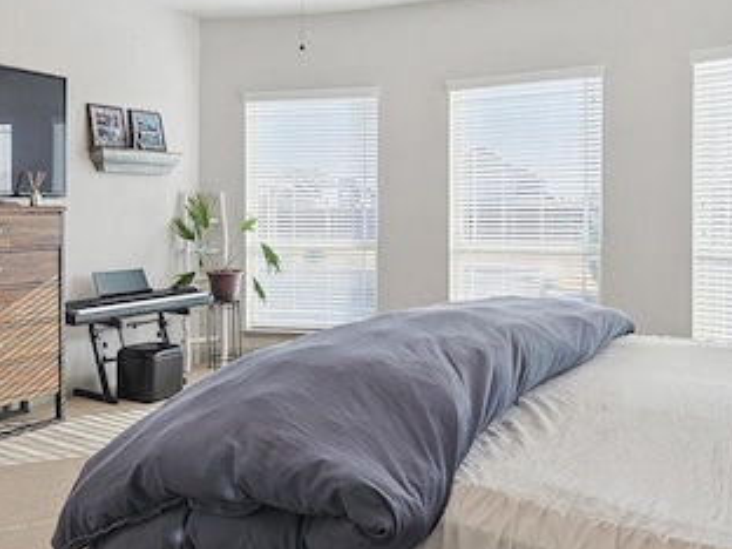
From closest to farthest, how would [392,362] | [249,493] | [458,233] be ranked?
[249,493], [392,362], [458,233]

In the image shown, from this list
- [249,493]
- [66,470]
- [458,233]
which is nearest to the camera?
[249,493]

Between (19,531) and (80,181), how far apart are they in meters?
2.56

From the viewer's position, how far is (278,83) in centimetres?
551

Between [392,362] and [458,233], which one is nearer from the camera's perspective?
[392,362]

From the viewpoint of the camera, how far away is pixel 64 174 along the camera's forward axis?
4436mm

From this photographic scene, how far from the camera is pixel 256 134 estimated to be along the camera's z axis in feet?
18.4

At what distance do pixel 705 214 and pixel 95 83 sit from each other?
155 inches

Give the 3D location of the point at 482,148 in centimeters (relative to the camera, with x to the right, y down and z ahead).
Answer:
(80, -89, 510)

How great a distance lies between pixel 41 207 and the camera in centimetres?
400

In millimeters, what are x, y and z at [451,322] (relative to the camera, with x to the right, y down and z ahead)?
(234, 127, 2065)

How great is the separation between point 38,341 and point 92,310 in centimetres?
37

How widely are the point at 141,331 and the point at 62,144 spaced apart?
1.55m

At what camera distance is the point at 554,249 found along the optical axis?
4907 mm

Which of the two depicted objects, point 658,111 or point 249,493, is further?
point 658,111

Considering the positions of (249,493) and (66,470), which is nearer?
(249,493)

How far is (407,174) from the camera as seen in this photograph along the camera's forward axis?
531 centimetres

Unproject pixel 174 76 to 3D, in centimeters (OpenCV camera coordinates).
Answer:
(-146, -152, 538)

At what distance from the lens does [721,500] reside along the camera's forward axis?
136 cm

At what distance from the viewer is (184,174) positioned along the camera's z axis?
5.59 metres

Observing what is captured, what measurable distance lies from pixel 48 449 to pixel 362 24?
355cm

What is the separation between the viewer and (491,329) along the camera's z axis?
2.03 metres

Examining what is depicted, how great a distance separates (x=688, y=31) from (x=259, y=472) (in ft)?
13.2
